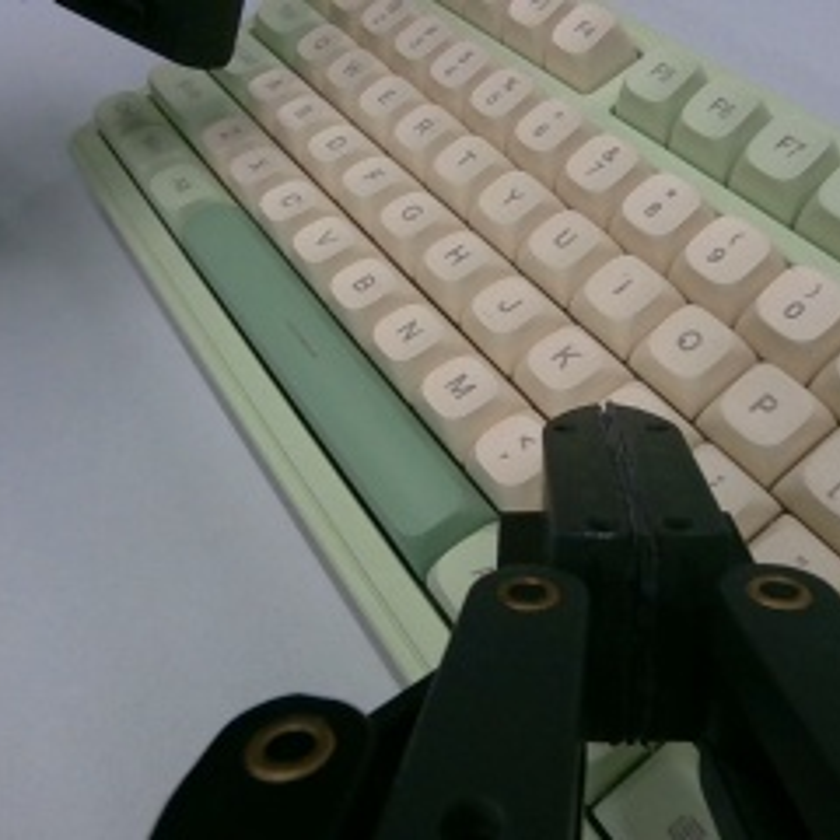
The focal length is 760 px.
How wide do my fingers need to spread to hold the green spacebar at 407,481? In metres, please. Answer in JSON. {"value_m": 0.017}
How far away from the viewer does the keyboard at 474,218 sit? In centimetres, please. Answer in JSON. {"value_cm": 17.7}
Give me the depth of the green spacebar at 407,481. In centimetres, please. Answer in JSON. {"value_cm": 14.1}
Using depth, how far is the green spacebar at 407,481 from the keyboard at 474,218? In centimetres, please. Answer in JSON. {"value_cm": 7.0}
